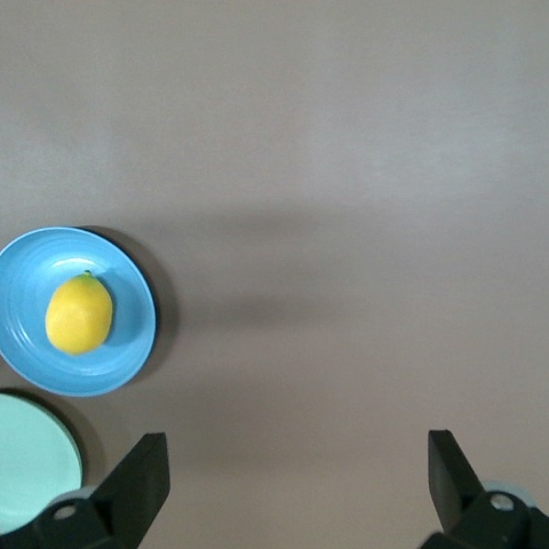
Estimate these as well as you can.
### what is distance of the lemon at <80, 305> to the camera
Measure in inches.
about 18.4 in

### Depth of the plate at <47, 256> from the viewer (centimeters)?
about 51.0 cm

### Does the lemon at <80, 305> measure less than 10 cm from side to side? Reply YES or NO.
YES

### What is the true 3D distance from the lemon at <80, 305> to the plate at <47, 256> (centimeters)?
about 9.5 cm

